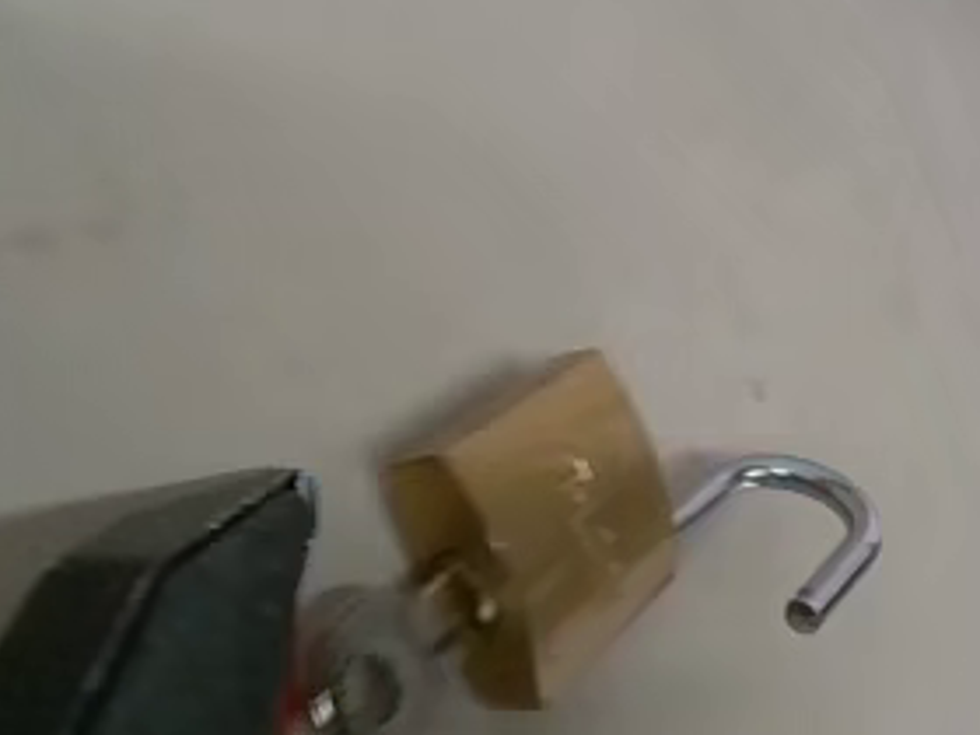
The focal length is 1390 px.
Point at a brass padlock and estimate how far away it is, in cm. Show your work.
Pixel: (537, 519)
Edge pixels: (519, 381), (604, 648)
Size in pixels = √((604 − 519)² + (648 − 381)²) = 280 px
Actual size ≈ 2.4 cm
Depth = focal length × actual size / size in pixels = 1390 × 2.4 / 280 = 11.9 cm
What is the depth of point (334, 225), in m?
0.110
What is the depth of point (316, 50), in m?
0.112
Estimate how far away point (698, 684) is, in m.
0.135
